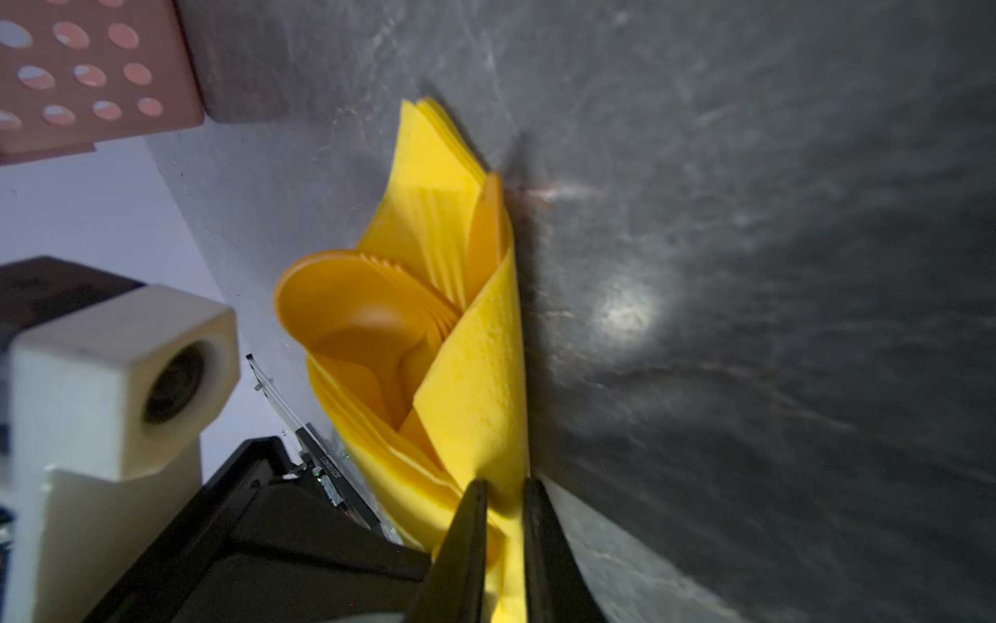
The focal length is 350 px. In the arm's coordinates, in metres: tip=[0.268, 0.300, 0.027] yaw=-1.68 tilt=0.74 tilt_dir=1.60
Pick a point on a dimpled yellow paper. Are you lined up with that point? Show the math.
Dimpled yellow paper: pixel (468, 411)
Where the gripper would land if lowered straight down: (499, 498)
Offset right in the image ≈ -0.009 m
Offset up in the image ≈ 0.025 m
Image right, in the arm's axes = (cos(yaw), sin(yaw)) = (cos(-1.68), sin(-1.68)) = (-0.109, -0.994)
Image up, in the arm's axes = (-sin(yaw), cos(yaw)) = (0.994, -0.109)
Move = offset right × image right + offset up × image up = -0.009 × (-0.109, -0.994) + 0.025 × (0.994, -0.109) = (0.026, 0.006) m
Goal = tip + move = (0.268, 0.300) + (0.026, 0.006) = (0.294, 0.306) m
Length of the move = √(0.026² + 0.006²) = 0.027 m
Lined up (within 0.02 m)? 0.027 ≥ 0.02, so no
